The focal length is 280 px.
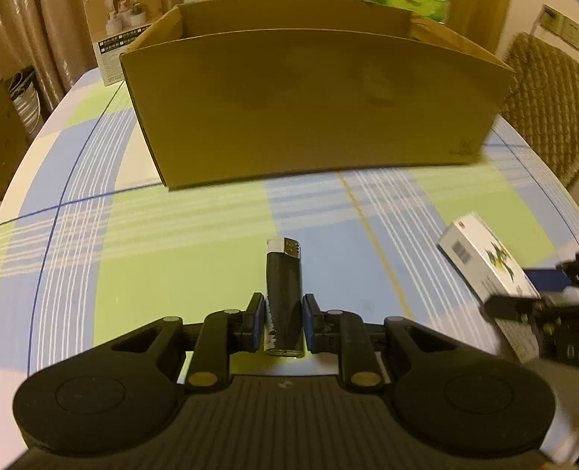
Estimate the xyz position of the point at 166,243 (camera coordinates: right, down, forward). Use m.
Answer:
(-0.095, 0.007, 0.200)

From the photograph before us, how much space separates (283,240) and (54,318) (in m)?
0.194

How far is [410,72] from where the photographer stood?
0.167 m

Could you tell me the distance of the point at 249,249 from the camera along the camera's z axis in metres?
0.201

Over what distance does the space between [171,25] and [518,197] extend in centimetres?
44.2

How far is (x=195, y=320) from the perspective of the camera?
16.6cm

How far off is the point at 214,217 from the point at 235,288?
6.5 cm

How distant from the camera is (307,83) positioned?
169mm

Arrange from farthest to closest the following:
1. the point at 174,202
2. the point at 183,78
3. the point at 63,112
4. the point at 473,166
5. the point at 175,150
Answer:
the point at 63,112
the point at 473,166
the point at 174,202
the point at 175,150
the point at 183,78

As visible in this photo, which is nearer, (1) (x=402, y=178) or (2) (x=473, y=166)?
(1) (x=402, y=178)

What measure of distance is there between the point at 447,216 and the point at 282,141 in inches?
6.35

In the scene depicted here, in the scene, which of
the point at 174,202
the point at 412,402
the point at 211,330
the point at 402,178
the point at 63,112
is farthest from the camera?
the point at 63,112

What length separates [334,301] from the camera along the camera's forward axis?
0.584 ft

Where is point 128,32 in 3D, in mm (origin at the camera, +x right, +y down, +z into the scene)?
(-269, -340, 315)

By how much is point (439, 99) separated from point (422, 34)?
0.636ft

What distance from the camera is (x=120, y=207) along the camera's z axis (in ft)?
0.717

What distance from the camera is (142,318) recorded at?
164 mm

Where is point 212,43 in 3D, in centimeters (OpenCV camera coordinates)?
(-4.6, -11.5, 13.3)

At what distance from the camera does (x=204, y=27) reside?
27.1 centimetres

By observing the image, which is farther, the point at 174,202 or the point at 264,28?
the point at 264,28

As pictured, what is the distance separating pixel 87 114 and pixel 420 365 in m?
0.485

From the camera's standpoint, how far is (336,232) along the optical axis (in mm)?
212

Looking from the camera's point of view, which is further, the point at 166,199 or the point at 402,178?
the point at 402,178
